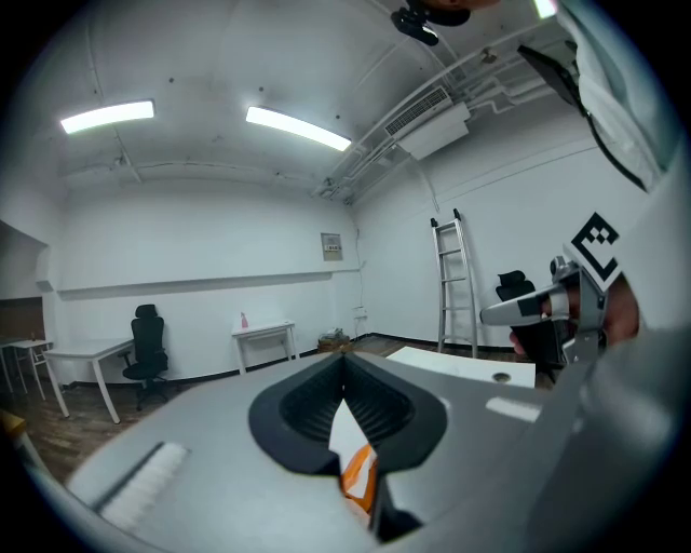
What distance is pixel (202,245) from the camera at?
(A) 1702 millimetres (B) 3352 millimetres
A
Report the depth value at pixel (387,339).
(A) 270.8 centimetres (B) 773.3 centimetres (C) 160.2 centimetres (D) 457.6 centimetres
A
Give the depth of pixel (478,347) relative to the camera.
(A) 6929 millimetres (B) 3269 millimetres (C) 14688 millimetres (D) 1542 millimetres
D
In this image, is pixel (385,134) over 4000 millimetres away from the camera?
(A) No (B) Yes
A
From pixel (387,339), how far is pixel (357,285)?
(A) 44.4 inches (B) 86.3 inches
A
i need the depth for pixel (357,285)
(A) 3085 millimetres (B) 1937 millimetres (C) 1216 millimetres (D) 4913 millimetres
A
